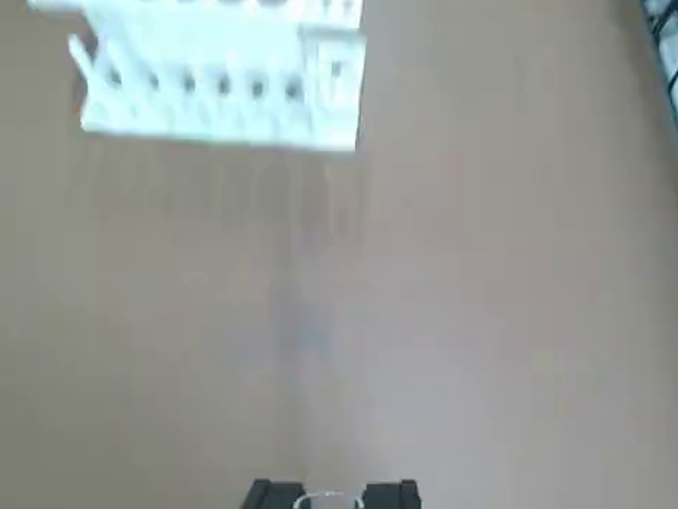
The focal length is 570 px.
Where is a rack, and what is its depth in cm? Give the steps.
Location: (215, 56)
Edge pixels: (76, 63), (364, 63)
Span in pixels = 364 - 76 = 288 px
Physical span: about 23.3 cm
Distance from the camera = focal length * physical span / span in pixels = 570 * 23.3 / 288 = 46.1 cm
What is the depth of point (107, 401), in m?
0.38
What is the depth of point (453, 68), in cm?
47.1
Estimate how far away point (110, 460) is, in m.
0.37
